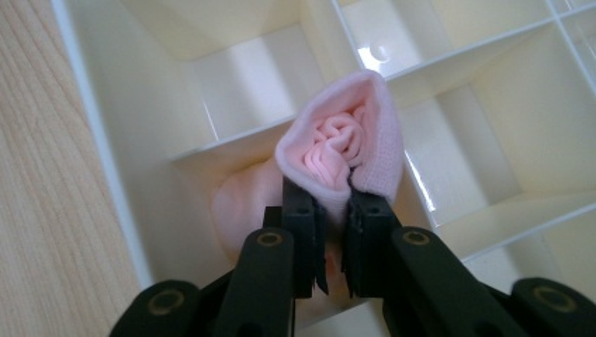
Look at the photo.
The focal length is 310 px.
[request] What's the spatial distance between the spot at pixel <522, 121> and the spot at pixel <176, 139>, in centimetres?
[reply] 13.2 cm
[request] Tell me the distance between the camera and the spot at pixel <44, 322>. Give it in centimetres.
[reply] 13.0 cm
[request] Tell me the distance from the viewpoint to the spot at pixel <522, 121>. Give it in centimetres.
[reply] 12.0 cm
